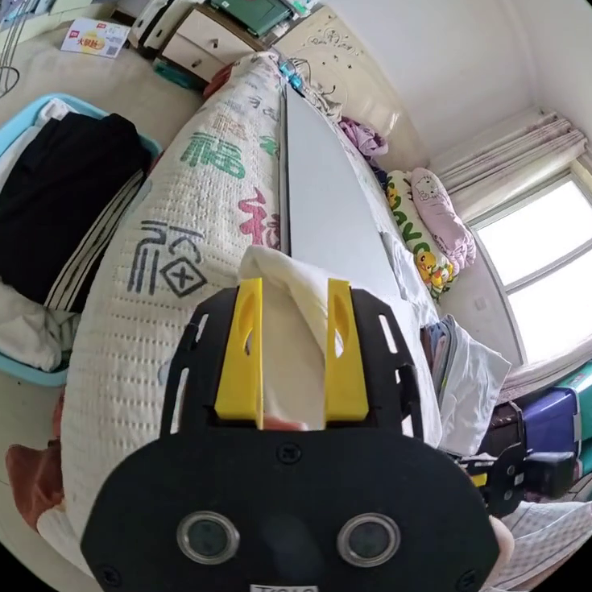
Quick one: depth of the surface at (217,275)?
19.4 centimeters.

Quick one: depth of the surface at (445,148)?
186.9 centimeters.

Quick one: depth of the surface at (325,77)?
120.3 centimeters.

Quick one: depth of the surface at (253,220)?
26.4 centimeters.

